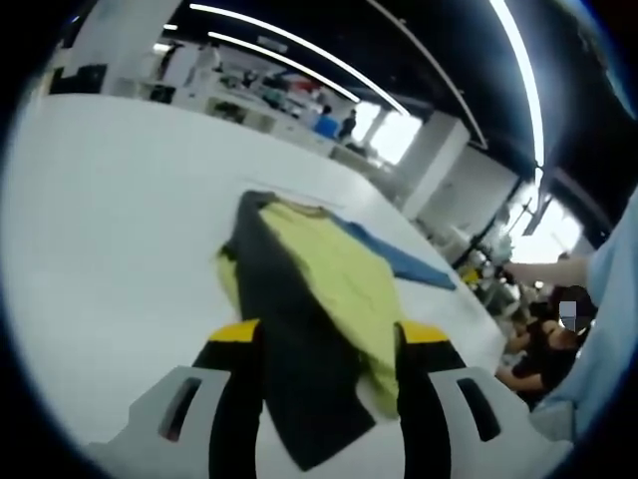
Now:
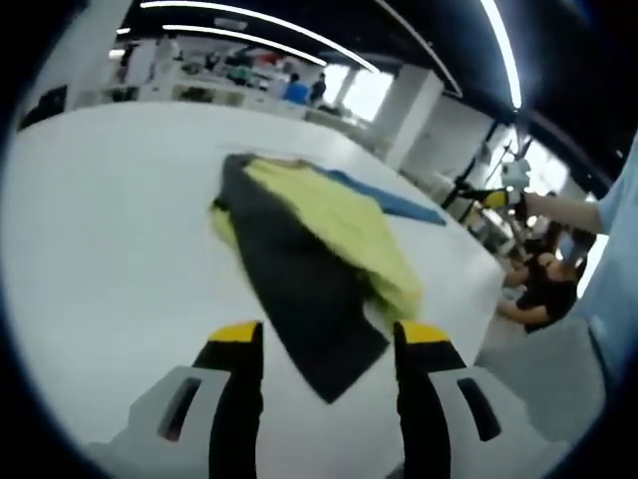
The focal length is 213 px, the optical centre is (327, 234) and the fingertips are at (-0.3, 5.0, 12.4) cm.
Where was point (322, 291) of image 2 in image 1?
[318, 367]
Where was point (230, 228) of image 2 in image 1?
[234, 280]
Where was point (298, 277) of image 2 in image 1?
[296, 348]
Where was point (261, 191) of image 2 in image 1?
[273, 242]
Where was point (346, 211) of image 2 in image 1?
[357, 273]
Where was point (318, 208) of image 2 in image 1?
[330, 268]
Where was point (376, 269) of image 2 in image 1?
[376, 349]
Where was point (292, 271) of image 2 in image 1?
[291, 341]
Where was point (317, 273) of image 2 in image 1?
[316, 347]
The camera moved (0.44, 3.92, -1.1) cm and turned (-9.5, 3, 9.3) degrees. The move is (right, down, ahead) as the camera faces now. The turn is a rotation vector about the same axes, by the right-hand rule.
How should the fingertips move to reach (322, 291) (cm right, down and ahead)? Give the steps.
Match in image 1: (318, 367)
Lens distortion: too large to triangulate
Depth ≈ 20.0 cm
Right of the camera ≈ -0.5 cm
Down from the camera ≈ 5.5 cm
Offset = (right, down, depth) − fingertips = (-0.5, 5.5, 20.0) − (-0.3, 5.0, 12.4) = (-0.2, 0.5, 7.6) cm
Between the fingers? no
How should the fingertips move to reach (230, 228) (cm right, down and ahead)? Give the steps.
Match in image 1: (234, 280)
Lens distortion: too large to triangulate
Depth ≈ 22.0 cm
Right of the camera ≈ -10.8 cm
Down from the camera ≈ -0.7 cm
Offset = (right, down, depth) − fingertips = (-10.8, -0.7, 22.0) − (-0.3, 5.0, 12.4) = (-10.5, -5.7, 9.6) cm
Between the fingers? no
